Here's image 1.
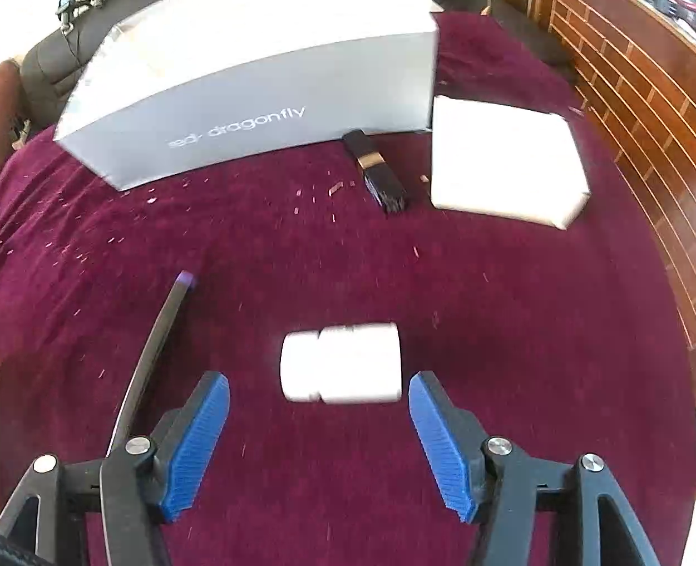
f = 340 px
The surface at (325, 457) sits 6.1 in from the camera.
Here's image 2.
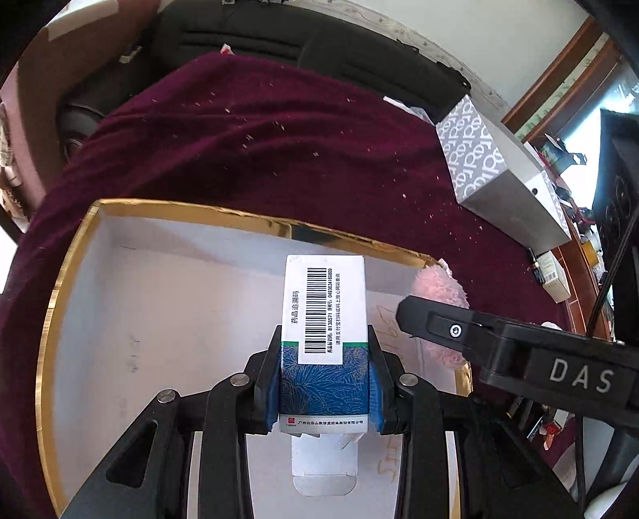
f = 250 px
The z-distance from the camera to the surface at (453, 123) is 12.5 in.
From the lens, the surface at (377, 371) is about 3.1 in away.
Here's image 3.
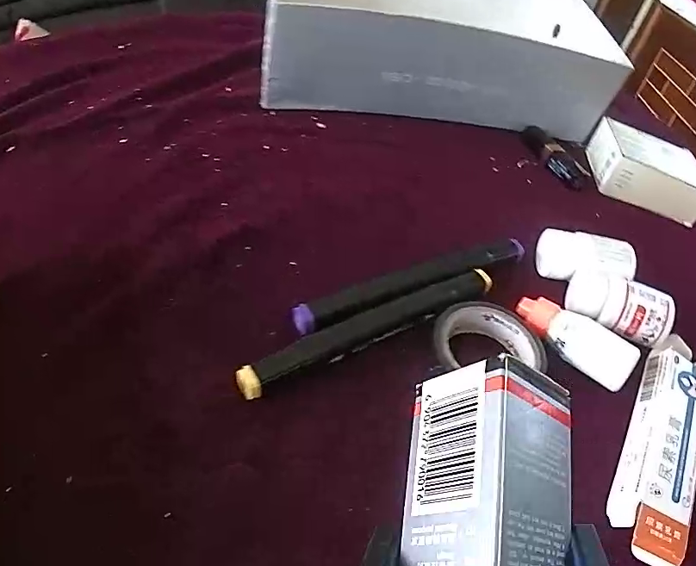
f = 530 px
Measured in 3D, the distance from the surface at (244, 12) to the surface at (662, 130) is 19.8 in.
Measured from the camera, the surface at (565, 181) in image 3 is 15.3 in away.
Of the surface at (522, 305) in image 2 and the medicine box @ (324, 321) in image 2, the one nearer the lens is the medicine box @ (324, 321) in image 2.
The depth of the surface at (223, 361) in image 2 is 4.5 in.
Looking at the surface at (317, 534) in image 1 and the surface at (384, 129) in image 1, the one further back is the surface at (384, 129) in image 1.
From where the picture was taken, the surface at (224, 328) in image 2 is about 4.8 in away.
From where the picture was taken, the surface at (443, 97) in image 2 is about 39.7 in away.
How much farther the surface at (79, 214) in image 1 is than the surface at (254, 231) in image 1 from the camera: 1.4 in.
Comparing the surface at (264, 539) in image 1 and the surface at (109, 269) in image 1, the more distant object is the surface at (109, 269) in image 1.
